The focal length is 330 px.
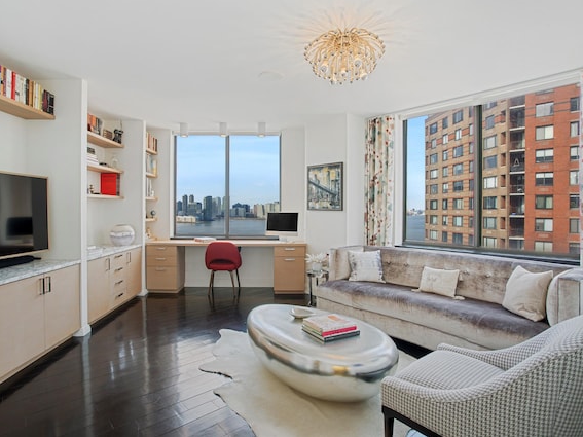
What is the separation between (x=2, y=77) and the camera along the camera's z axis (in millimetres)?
2597

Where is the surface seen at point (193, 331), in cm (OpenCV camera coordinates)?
(-103, 119, 341)

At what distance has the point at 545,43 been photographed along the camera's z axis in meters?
2.61

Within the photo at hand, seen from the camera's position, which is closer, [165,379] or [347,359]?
[347,359]

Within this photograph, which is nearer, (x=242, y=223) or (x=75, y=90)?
(x=75, y=90)

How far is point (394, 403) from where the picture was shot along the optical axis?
1620mm

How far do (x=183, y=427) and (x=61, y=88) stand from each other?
3264 millimetres

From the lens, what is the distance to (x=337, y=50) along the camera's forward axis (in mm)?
2341

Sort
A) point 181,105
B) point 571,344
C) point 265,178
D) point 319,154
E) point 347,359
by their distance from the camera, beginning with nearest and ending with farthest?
point 571,344, point 347,359, point 181,105, point 319,154, point 265,178

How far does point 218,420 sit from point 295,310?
3.49 ft

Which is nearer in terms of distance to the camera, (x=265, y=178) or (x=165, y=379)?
(x=165, y=379)

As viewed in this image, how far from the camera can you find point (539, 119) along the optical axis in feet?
11.6

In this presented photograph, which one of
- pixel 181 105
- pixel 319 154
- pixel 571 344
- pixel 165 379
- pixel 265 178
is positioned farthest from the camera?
pixel 265 178

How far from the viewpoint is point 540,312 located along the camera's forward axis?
2636mm

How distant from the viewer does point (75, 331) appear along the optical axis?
3152 mm

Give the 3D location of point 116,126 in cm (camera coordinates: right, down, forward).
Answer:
(-258, -135, 472)

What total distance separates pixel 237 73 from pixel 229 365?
8.60ft

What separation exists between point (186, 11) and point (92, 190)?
3.03m

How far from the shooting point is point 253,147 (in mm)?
5716

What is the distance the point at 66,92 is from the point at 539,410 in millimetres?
4192

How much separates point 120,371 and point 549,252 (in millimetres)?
4180

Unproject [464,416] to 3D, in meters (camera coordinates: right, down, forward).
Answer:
(0.73, 0.85, 1.43)

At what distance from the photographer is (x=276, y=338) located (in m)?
2.29
